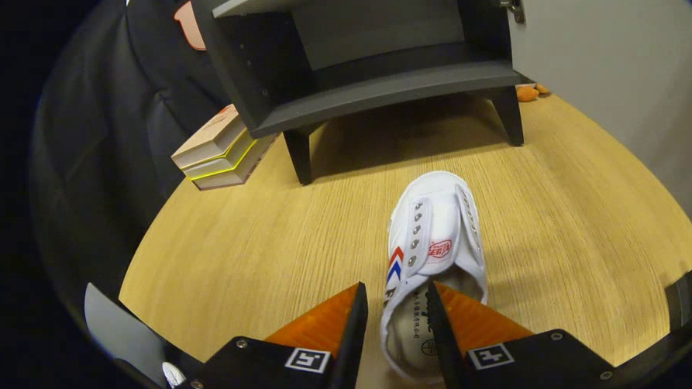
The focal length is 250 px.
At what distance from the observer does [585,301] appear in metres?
0.126

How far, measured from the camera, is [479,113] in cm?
37.3

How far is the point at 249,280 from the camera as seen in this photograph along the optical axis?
29.5 cm

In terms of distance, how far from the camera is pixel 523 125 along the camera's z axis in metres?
0.313

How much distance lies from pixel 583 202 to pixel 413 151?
9.73 inches

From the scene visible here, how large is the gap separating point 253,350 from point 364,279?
181mm

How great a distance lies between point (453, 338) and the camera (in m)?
0.080

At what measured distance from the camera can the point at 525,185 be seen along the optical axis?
0.241 m

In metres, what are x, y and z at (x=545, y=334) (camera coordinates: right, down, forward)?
(0.069, 0.063, 0.058)

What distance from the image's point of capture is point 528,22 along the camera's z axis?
0.451 feet

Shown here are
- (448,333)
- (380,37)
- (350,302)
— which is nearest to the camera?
(448,333)

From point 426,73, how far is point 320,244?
280 mm

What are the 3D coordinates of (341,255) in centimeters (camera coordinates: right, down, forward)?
(-0.7, 7.7, 27.4)

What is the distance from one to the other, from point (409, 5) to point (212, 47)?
39.5 cm

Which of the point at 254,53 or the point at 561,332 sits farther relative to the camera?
the point at 254,53

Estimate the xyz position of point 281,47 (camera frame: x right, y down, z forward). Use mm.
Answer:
(-131, -294, 372)

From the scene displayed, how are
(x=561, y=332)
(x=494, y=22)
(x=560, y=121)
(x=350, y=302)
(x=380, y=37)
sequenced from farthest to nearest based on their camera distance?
1. (x=380, y=37)
2. (x=560, y=121)
3. (x=494, y=22)
4. (x=350, y=302)
5. (x=561, y=332)

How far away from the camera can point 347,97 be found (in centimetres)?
29.1

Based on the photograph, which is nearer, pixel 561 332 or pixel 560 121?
pixel 561 332

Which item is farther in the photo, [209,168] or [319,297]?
[209,168]

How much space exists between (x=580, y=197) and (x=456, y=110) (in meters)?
0.283

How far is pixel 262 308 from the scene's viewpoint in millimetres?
259

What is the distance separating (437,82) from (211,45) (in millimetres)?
276
